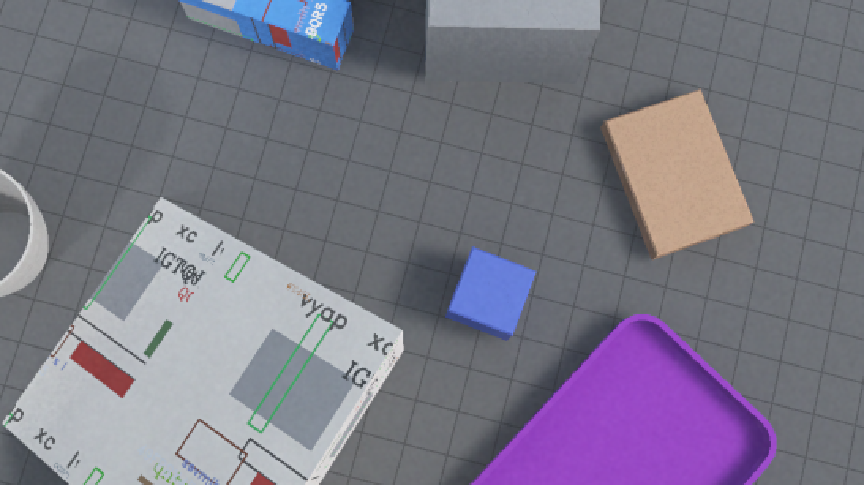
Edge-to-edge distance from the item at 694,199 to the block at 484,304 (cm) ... 5.3
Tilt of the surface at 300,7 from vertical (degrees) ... 90
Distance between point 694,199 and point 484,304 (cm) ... 10.4
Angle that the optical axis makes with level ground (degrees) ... 81
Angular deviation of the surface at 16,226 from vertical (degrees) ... 90
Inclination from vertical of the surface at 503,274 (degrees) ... 90
